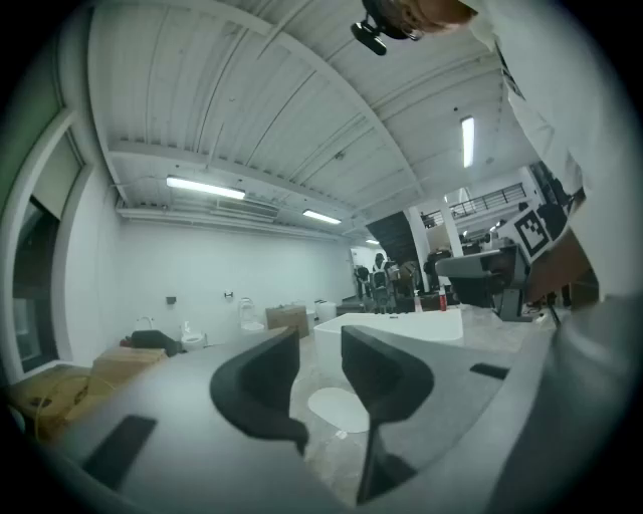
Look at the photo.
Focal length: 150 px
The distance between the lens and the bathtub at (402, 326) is 1333 millimeters.
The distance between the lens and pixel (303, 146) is 1841 millimeters.
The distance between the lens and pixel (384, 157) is 2147 millimeters.
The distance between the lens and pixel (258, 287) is 3422 millimeters.
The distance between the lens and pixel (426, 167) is 2362 millimeters.
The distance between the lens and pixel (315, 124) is 1531 millimeters.
